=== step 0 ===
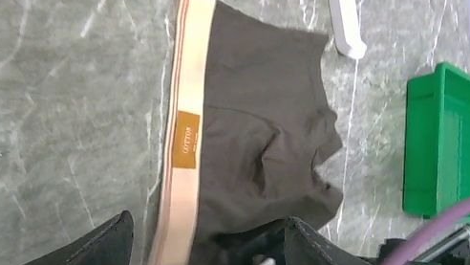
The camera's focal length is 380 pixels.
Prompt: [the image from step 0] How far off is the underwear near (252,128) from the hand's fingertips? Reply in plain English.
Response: 288 millimeters, roughly.

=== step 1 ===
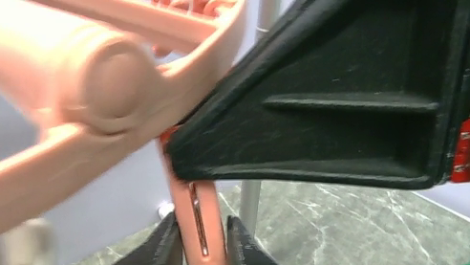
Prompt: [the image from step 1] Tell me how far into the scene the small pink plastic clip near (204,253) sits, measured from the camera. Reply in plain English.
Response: I'd say 123 millimeters.

